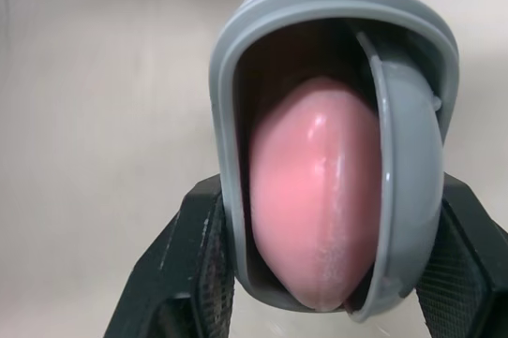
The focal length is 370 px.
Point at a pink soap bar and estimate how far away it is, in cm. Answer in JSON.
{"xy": [315, 150], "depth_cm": 5.8}
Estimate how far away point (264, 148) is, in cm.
6.5
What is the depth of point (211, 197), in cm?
7.0
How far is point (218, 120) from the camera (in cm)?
6.2
